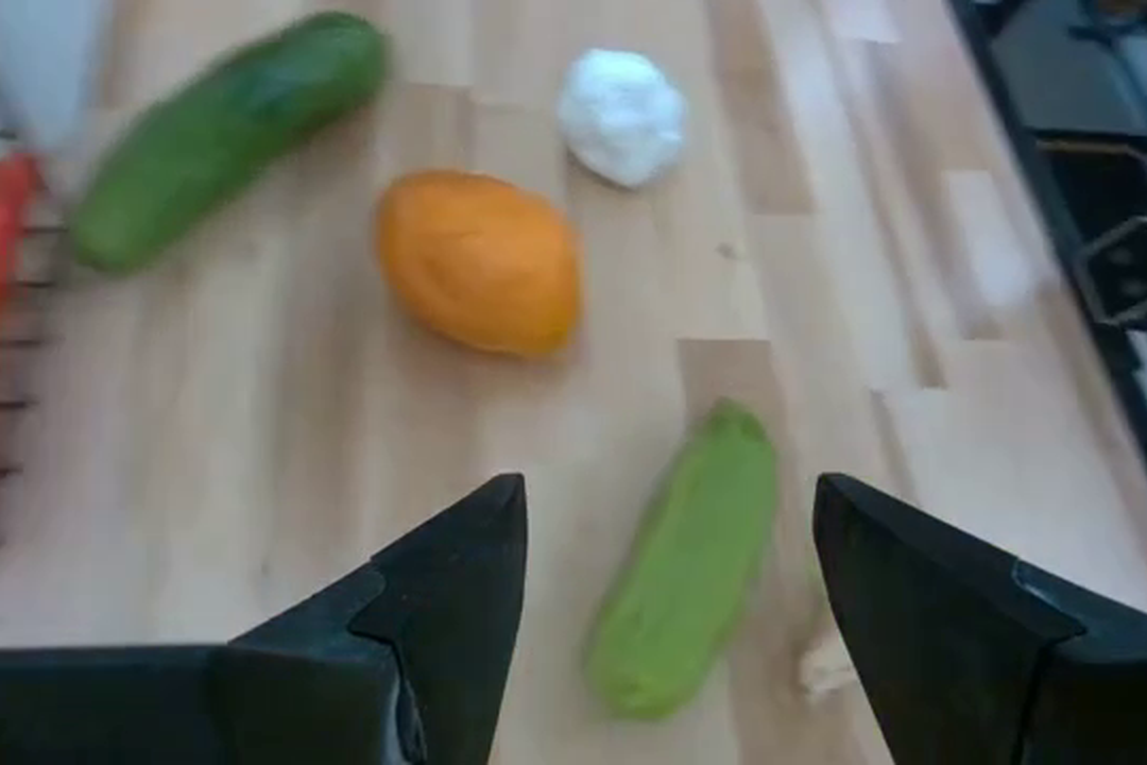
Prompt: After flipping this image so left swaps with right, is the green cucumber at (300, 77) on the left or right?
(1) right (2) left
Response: (1) right

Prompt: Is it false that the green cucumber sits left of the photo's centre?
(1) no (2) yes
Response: (1) no

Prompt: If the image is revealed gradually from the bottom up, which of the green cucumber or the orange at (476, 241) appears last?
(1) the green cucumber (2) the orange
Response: (1) the green cucumber

